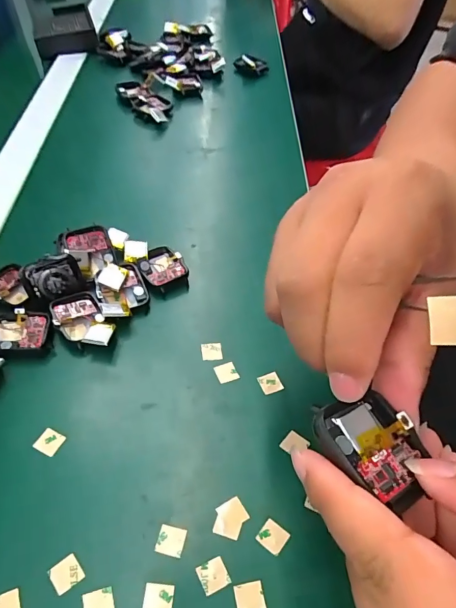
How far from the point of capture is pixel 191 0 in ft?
3.789

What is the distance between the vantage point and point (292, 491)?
9.11 inches

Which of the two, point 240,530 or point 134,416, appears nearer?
point 240,530

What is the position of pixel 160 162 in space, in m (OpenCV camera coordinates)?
(-0.078, -0.151, 0.488)

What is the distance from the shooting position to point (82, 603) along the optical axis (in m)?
0.180

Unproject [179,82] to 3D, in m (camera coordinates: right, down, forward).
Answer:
(-0.067, -0.285, 0.601)

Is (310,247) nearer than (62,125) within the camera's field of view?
Yes

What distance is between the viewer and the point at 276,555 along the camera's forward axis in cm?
20.3

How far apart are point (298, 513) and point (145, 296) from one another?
20.1 cm

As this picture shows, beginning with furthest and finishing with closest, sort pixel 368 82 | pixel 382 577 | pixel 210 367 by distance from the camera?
1. pixel 368 82
2. pixel 210 367
3. pixel 382 577

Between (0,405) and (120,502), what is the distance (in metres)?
0.111

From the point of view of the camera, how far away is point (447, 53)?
0.341m

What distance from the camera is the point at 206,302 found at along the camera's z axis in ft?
1.117

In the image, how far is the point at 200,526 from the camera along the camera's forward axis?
0.695 feet

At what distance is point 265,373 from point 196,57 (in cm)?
54.3

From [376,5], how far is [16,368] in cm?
90.6

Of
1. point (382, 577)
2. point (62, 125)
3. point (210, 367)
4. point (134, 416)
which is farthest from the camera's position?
point (62, 125)

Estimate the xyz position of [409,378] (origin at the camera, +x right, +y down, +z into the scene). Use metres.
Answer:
(0.072, 0.031, 0.156)

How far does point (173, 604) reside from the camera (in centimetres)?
18.3

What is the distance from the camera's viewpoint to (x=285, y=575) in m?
0.196

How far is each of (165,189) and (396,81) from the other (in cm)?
82.4

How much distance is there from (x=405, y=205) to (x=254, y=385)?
0.173 meters

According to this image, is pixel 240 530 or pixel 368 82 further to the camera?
pixel 368 82
